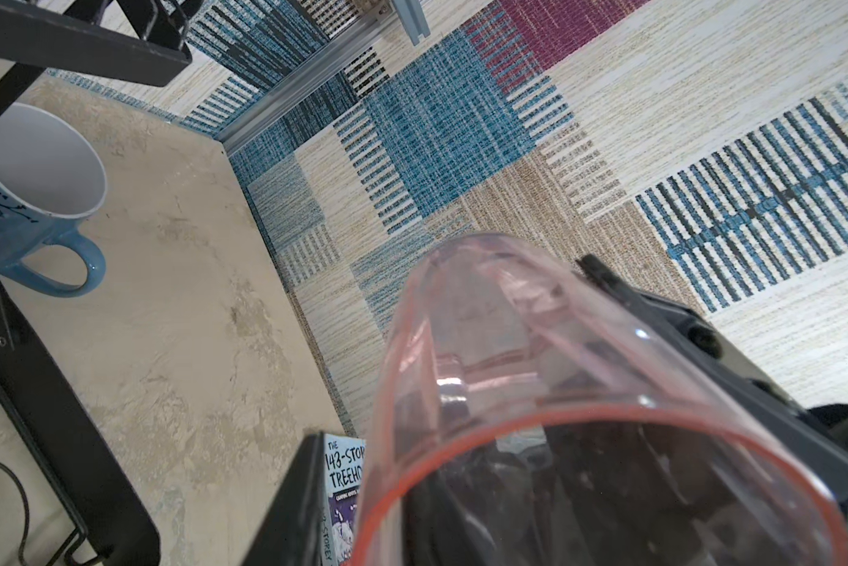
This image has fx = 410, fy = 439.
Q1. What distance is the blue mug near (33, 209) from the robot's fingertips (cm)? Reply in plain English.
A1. The straight-line distance between the gripper tips and the blue mug near (33, 209) is 25.1 centimetres.

